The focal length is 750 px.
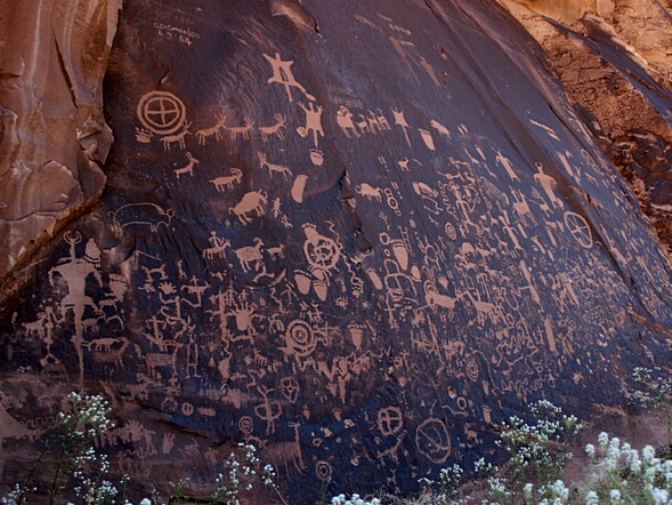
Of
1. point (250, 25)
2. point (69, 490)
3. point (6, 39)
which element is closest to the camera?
point (69, 490)

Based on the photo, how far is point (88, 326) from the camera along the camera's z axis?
325 cm

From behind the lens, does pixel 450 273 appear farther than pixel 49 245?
Yes

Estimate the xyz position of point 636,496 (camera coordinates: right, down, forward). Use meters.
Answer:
(1.24, 1.01, 3.04)

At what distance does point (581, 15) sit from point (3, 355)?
6.70 meters

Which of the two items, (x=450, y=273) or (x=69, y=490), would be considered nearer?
(x=69, y=490)

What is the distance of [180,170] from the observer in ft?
12.1

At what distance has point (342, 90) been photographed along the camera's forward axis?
4420mm

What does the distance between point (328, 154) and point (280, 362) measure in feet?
4.11

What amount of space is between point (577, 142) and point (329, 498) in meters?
3.96

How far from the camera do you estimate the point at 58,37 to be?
3.64 m

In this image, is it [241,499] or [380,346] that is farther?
[380,346]

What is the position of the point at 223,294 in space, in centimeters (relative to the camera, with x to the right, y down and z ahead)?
(-51, 19, 348)

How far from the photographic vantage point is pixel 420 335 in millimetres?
3764

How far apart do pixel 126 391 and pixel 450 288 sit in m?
1.75

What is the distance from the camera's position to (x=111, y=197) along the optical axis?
3.54 metres

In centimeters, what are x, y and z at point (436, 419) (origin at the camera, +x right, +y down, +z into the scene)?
(48, 79, 356)

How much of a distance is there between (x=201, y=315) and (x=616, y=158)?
4434 mm

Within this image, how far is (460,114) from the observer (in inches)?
198

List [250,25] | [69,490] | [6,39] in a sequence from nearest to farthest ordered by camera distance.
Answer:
[69,490] → [6,39] → [250,25]

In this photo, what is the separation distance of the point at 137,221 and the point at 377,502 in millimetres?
1711

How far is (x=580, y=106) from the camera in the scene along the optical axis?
6711 mm

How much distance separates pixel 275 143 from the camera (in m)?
3.96
